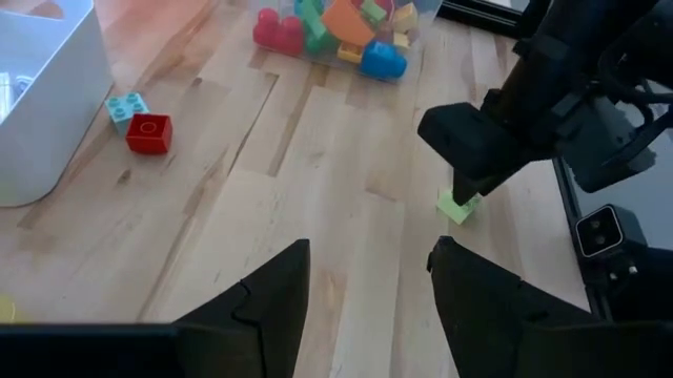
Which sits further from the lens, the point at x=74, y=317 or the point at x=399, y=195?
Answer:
The point at x=399, y=195.
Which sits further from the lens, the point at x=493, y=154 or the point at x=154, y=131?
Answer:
The point at x=154, y=131.
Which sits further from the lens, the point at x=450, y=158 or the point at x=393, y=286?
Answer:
The point at x=393, y=286.
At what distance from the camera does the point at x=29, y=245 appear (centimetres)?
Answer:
25.6cm.
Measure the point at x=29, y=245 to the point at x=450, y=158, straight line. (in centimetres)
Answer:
31.9cm.
